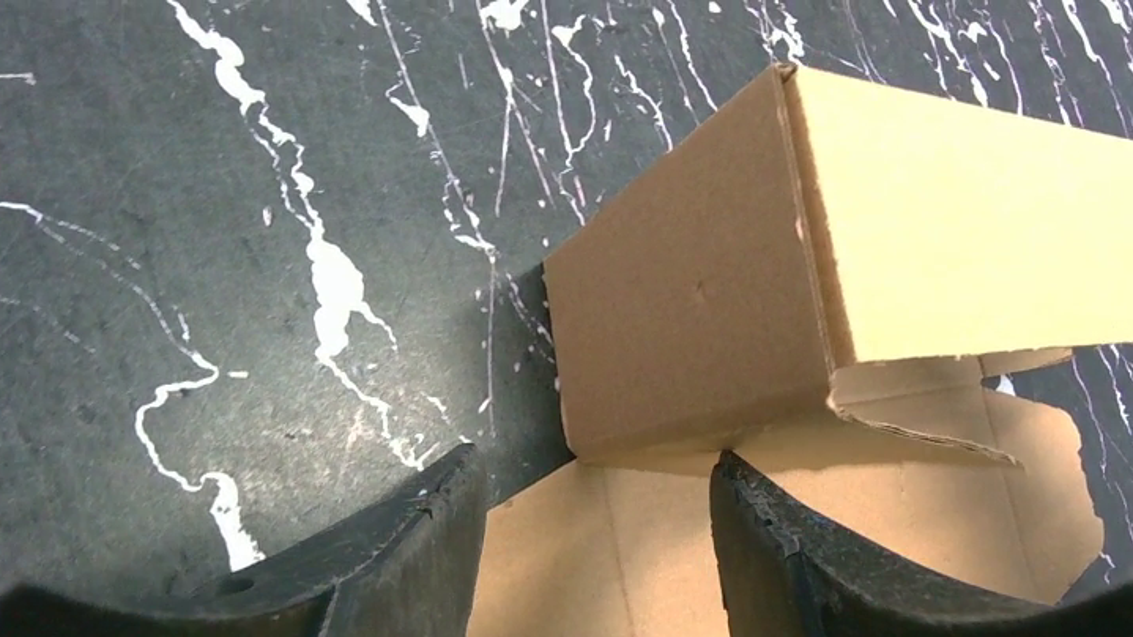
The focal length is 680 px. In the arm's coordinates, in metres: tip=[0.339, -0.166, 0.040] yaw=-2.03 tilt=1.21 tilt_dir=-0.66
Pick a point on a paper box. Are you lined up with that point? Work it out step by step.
Paper box: at (876, 240)
Going straight down, the gripper lands at: (551, 479)
Error right in the picture: about 0.014 m
Error up in the picture: about 0.027 m
Picture right, in the arm's axes = (cos(yaw), sin(yaw)) = (cos(-2.03), sin(-2.03)) = (-0.443, -0.896)
Picture up, in the arm's axes = (-sin(yaw), cos(yaw)) = (0.896, -0.443)
Move = error right * picture right + error up * picture up = 0.014 * (-0.443, -0.896) + 0.027 * (0.896, -0.443) = (0.018, -0.025) m
Goal = tip + move = (0.339, -0.166) + (0.018, -0.025) = (0.357, -0.191) m
Length of the move = sqrt(0.018^2 + (-0.025)^2) = 0.031 m
Lined up (within 0.02 m)? 0.031 >= 0.02, so no
